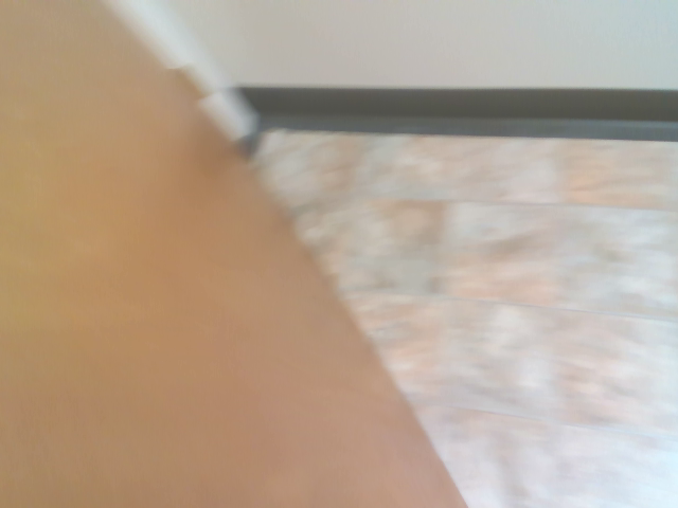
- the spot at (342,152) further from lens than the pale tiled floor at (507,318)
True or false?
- true
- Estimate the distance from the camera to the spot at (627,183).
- about 47.4 inches
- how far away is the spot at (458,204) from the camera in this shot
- about 49.4 inches
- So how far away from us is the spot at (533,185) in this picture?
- about 48.8 inches
